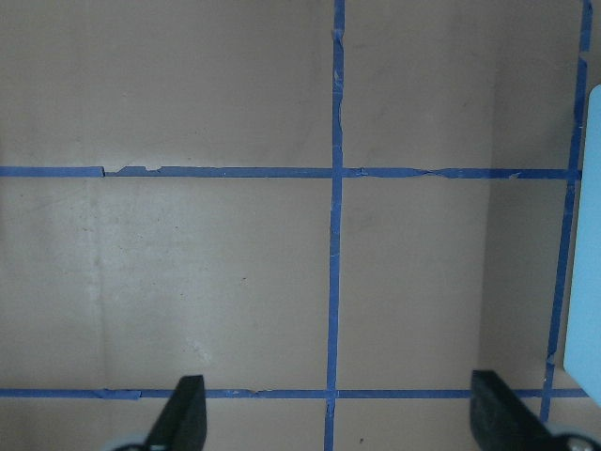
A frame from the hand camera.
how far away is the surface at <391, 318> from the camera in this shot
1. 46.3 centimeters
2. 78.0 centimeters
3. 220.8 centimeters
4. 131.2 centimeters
1

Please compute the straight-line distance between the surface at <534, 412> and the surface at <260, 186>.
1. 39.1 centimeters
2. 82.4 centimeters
1

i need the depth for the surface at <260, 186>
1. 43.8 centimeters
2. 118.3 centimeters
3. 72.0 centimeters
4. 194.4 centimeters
1

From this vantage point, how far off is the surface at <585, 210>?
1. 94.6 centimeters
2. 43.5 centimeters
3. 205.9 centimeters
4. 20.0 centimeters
2

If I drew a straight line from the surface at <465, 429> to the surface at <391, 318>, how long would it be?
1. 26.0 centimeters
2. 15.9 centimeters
2

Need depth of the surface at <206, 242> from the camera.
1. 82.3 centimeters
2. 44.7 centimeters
2

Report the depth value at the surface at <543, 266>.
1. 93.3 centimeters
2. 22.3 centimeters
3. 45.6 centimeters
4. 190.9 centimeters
3

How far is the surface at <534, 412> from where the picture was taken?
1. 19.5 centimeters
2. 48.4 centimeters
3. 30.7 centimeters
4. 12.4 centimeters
2

